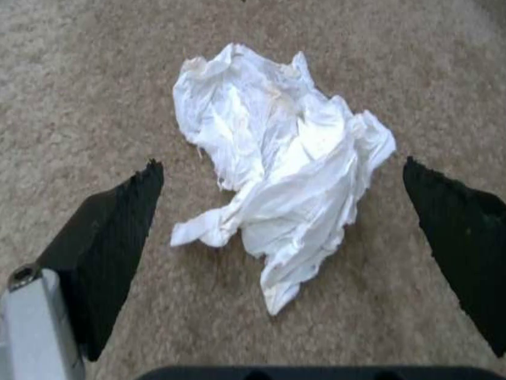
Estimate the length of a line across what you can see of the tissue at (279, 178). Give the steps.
Actual size: about 10.4 cm
Endpoints: (174, 106), (346, 225)
Apparent size = sqrt((346 - 174)^2 + (225 - 106)^2) = 209 px
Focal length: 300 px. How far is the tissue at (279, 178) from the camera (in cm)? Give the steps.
Depth = focal length * actual size / apparent size = 300 * 10.4 / 209 = 14.9 cm
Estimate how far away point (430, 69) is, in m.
0.228
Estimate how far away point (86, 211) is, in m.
0.086
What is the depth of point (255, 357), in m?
0.126
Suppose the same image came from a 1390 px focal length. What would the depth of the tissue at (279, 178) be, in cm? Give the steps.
Depth = focal length * actual size / apparent size = 1390 * 10.4 / 209 = 69.2 cm
